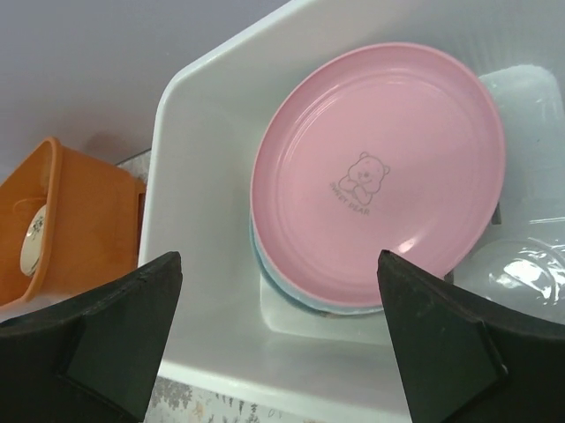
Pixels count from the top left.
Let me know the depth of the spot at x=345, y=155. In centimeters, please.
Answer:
It's about 28.6 centimeters away.
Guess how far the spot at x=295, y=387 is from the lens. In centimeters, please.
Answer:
20.2 centimeters, roughly.
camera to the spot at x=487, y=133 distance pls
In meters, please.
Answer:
It's roughly 0.211 meters from the lens.
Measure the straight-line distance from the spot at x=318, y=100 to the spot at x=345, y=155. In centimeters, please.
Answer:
The distance is about 5.6 centimeters.
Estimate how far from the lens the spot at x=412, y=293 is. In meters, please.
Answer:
I'd estimate 0.109 meters.
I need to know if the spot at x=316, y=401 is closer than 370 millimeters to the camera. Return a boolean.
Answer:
True
